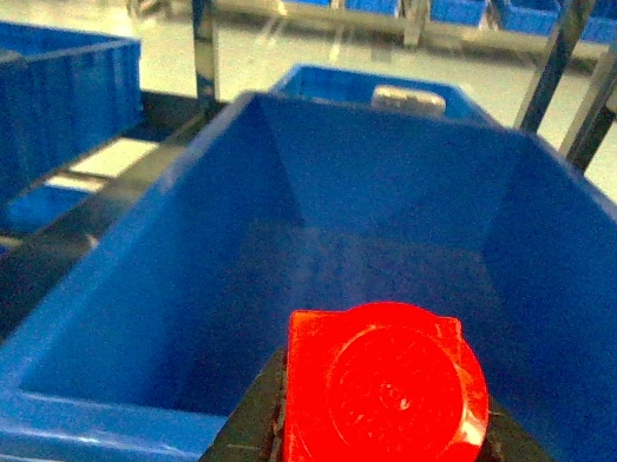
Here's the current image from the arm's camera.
Give me the range from the camera to the deep blue bin at (98, 408).
A) 4.3 inches
B) 9.2 inches
C) 2.9 inches
D) 6.3 inches
Answer: D
Which would the camera see as farther away: the point at (140, 428) or the red block at (381, 394)?
A) the point at (140, 428)
B) the red block at (381, 394)
Answer: A
Report the depth value at the point at (392, 375).
A) 2.7 inches
B) 4.7 inches
Answer: A
quick q: the point at (152, 210) under 5 inches from the cam?
A) Yes
B) No
Answer: B
How far is the point at (465, 250) from where the picture was taken?
A) 81.3 inches
B) 25.1 inches
C) 45.1 inches
D) 13.9 inches
Answer: B
What's the z-distance of the point at (418, 314) from the camera?
A) 0.7 inches
B) 1.5 inches
C) 0.4 inches
D) 3.0 inches
Answer: D
distance from camera to the point at (15, 178)?
A) 25.5 inches
B) 48.9 inches
C) 93.7 inches
Answer: A
What's the range from the camera to the point at (85, 284)?
A) 18.7 inches
B) 4.0 inches
C) 8.7 inches
Answer: C
